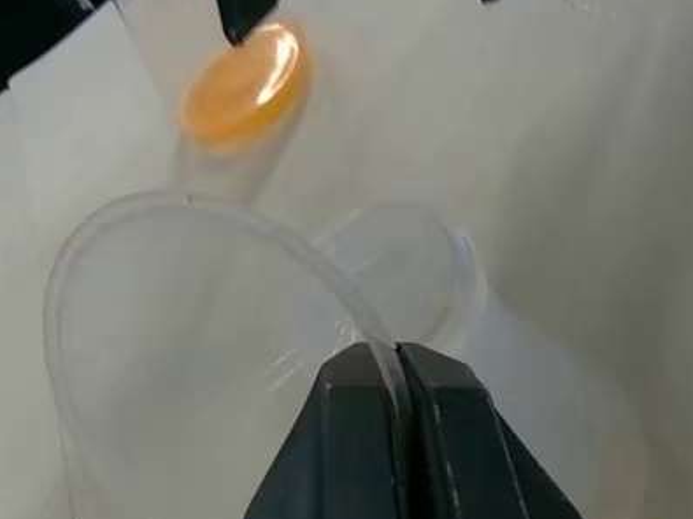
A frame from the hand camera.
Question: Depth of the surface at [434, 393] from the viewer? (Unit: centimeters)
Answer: Around 7.3 cm.

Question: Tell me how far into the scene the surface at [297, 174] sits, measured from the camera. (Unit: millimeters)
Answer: Around 437 mm.

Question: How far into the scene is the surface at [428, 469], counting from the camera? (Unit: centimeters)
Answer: 6.6 cm or so.

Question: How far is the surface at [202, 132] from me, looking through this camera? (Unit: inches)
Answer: Looks like 19.6 in.

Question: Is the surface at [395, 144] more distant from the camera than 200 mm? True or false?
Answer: true

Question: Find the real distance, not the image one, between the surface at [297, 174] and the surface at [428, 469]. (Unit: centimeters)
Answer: Looks like 38.0 cm.

